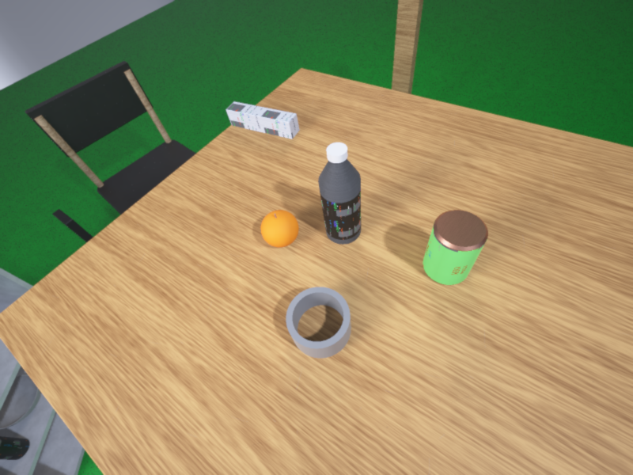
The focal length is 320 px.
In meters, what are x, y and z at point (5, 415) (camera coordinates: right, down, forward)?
(-1.111, 0.636, 1.146)

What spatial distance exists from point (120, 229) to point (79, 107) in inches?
37.03

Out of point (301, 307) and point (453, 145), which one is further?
point (453, 145)

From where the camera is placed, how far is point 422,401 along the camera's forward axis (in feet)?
1.423

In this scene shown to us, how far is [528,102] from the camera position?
220.0cm

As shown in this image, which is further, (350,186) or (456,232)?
(350,186)

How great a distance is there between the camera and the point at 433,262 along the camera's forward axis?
0.500m

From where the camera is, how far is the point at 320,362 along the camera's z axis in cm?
47.9

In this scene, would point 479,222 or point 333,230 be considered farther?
point 333,230

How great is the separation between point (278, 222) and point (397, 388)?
319 millimetres

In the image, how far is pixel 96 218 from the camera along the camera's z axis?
203.2 cm

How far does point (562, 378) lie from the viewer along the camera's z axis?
1.413 feet

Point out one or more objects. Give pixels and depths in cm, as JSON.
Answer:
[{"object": "bottle", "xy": [340, 196], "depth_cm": 49.3}, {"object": "box", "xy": [263, 119], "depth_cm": 79.3}, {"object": "can", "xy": [454, 246], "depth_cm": 44.3}]

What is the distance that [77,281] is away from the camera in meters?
0.620

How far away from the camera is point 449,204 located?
2.046 feet

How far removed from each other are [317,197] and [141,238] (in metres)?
0.377

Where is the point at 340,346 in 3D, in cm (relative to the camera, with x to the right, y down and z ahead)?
(3.6, 16.0, 47.1)

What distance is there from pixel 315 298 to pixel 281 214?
0.166 meters
